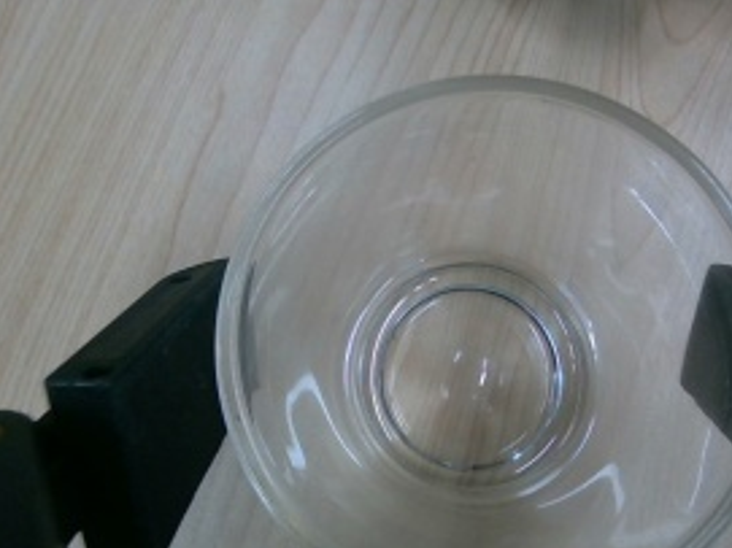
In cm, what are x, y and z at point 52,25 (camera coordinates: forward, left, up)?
(20.0, 10.1, 8.1)

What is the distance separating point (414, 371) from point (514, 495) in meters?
0.040

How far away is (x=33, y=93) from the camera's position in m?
0.194

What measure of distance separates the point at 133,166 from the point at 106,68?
0.118 ft

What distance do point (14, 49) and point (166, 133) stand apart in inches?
2.43

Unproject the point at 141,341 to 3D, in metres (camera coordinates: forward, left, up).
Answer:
(0.076, 0.028, -0.008)

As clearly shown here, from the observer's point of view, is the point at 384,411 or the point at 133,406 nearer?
the point at 133,406

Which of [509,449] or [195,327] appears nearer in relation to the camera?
[195,327]

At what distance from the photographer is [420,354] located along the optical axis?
159 millimetres

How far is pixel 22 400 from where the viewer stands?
16.9 centimetres

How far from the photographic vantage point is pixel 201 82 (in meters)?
0.188

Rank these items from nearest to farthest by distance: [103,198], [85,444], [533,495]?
1. [85,444]
2. [533,495]
3. [103,198]

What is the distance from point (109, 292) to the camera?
174 mm

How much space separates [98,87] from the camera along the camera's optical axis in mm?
192

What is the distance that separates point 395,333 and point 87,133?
11.4 cm

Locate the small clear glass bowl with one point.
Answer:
[495, 344]

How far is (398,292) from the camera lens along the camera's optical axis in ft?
0.524

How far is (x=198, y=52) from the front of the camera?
19.1 centimetres
